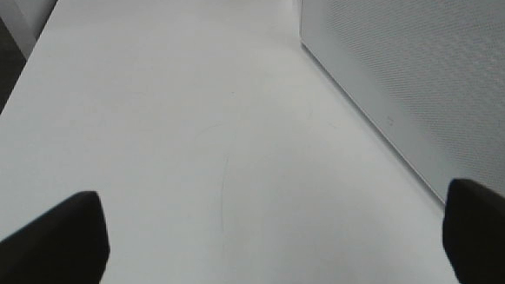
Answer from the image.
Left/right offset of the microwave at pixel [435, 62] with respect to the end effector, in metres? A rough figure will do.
Right by 0.13 metres
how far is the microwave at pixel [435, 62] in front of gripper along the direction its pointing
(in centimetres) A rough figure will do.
About 23 centimetres
